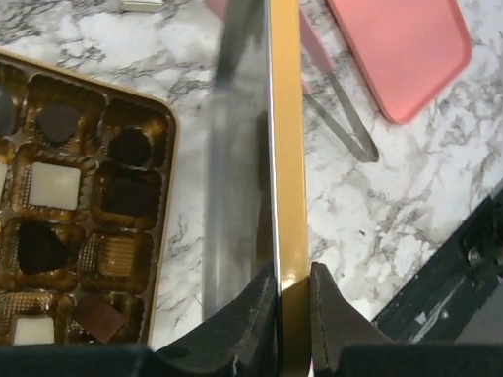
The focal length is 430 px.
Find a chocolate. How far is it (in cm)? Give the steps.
Pixel: (40, 248)
Endpoints: (42, 224), (42, 272)
Size in pixels = 272 − 224 = 48 px
Physical size ≈ 3.0 cm
Depth = focal length × physical size ÷ size in pixels = 430 × 3.0 ÷ 48 = 26.9 cm
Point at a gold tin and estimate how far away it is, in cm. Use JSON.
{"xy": [113, 241], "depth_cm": 29.0}
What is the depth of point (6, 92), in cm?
25.3
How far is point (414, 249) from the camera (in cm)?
53.7
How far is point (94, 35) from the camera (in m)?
0.315
